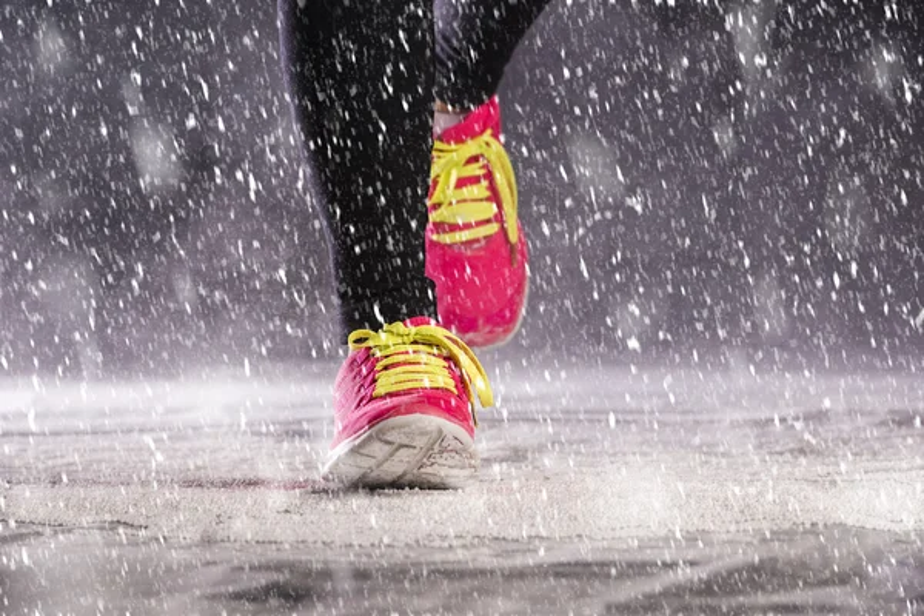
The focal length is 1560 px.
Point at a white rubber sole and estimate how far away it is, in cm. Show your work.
Pixel: (405, 456)
Opposite edges: (327, 464), (475, 450)
Span in pixels = √((475 − 327)² + (464 − 450)²) = 149 px
Physical span ≈ 9.7 cm
Depth = focal length × physical span ÷ span in pixels = 1560 × 9.7 ÷ 149 = 101.6 cm
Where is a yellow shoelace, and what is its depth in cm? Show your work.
Pixel: (422, 361)
Opposite edges: (348, 339), (490, 385)
Span in pixels = √((490 − 348)² + (385 − 339)²) = 149 px
Physical span ≈ 10.3 cm
Depth = focal length × physical span ÷ span in pixels = 1560 × 10.3 ÷ 149 = 107.8 cm
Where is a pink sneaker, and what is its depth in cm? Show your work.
Pixel: (476, 233)
Opposite edges: (467, 116), (482, 344)
Span in pixels = √((482 − 467)² + (344 − 116)²) = 228 px
Physical span ≈ 20.7 cm
Depth = focal length × physical span ÷ span in pixels = 1560 × 20.7 ÷ 228 = 141.6 cm
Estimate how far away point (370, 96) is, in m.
1.103
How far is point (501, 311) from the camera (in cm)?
144.1
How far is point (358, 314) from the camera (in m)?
1.112
